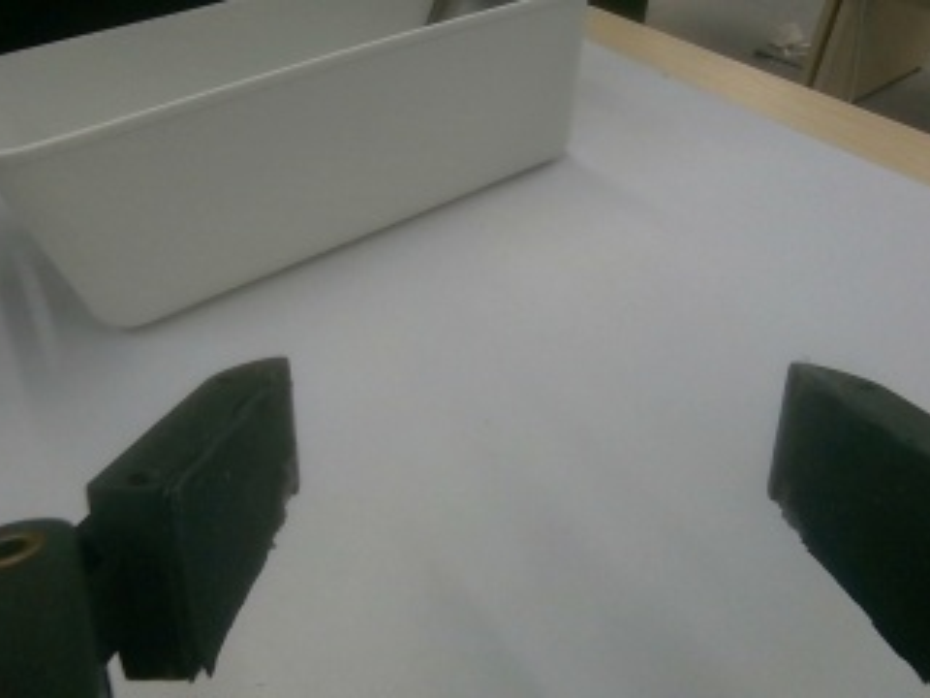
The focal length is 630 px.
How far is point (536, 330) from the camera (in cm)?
27.2
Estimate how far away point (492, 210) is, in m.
0.333
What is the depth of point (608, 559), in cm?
20.1
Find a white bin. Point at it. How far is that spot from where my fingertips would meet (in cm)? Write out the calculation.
Where the fingertips would meet: pixel (525, 385), depth ≈ 11.2 cm
White bin: pixel (201, 141), depth ≈ 24.4 cm
Ahead = object depth − fingertip depth = 24.4 − 11.2 = 13.2 cm
Right of the fingertips ≈ -11.5 cm
Down from the fingertips ≈ -8.7 cm
Total distance = √(ahead² + right² + down²) = √(13.2² + (-11.5)² + (-8.7)²) = 19.5 cm
